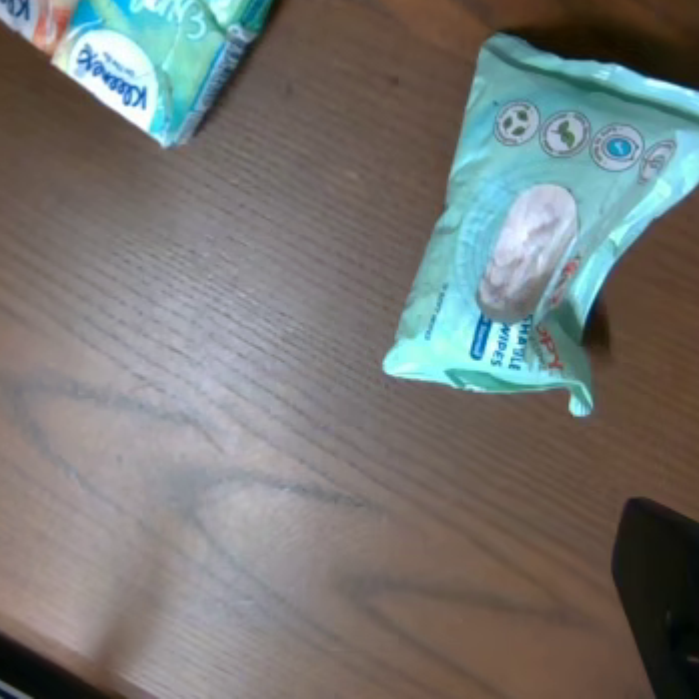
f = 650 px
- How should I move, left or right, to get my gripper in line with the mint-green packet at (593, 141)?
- Right.
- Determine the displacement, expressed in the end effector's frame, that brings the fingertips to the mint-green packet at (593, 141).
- 9.8 cm to the right, 4.4 cm up, 12.9 cm forward.
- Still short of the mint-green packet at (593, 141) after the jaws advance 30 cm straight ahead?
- No.
